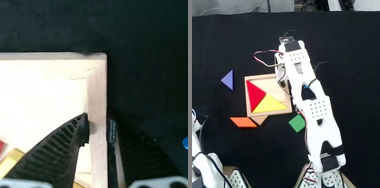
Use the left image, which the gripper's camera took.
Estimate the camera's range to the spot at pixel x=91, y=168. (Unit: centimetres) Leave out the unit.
14.6
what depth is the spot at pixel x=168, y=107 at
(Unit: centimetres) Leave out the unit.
11.2
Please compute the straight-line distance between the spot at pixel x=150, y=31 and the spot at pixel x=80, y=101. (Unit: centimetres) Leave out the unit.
5.3
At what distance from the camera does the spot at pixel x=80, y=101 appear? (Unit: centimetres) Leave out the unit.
11.8
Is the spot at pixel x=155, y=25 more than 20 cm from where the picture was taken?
No.
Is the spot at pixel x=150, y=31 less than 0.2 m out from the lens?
Yes.
